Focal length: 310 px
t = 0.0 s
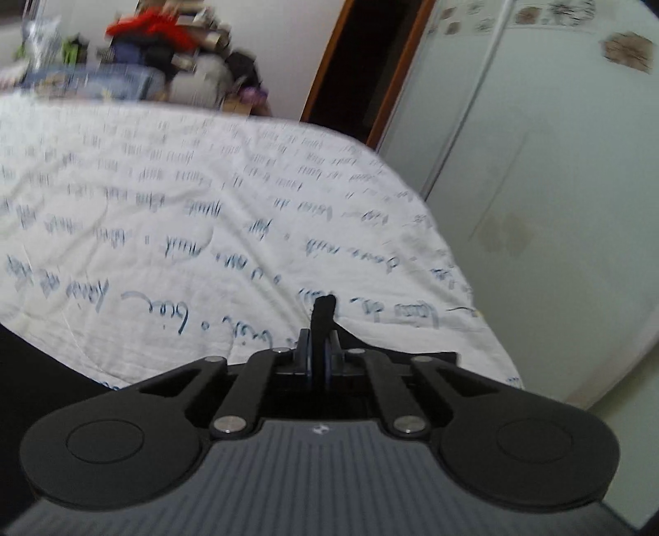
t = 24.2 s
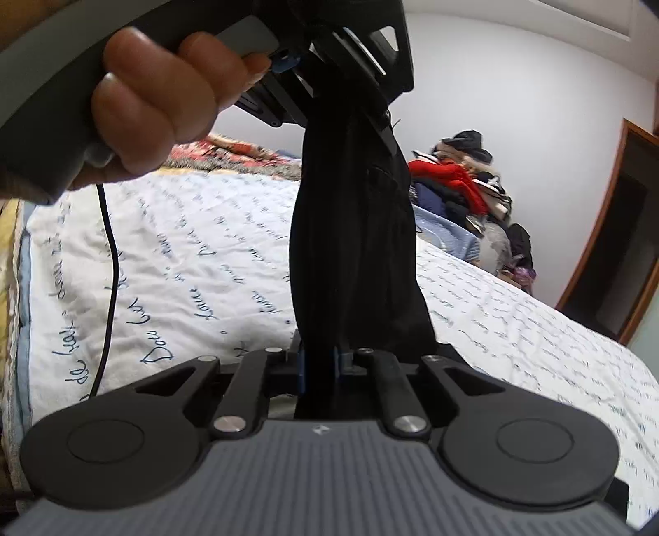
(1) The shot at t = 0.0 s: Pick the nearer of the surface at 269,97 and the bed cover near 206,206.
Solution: The bed cover near 206,206.
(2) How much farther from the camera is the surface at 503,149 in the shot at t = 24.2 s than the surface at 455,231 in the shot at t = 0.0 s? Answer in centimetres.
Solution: 161.8 cm.
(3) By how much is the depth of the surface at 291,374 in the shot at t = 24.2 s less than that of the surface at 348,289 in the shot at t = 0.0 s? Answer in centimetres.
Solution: 14.8 cm.
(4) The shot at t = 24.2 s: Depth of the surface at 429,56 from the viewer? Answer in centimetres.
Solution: Roughly 263.6 cm.
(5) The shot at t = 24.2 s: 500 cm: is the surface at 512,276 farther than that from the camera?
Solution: No.
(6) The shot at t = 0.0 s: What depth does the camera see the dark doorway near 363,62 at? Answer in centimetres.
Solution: Roughly 329.9 cm.
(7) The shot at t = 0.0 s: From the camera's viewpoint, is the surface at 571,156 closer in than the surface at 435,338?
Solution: No.
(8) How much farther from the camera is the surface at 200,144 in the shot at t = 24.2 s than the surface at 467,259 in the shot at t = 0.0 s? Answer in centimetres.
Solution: 67.3 cm.
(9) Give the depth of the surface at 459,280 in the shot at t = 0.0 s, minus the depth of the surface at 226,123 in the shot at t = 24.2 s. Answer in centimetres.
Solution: -196.3 cm.
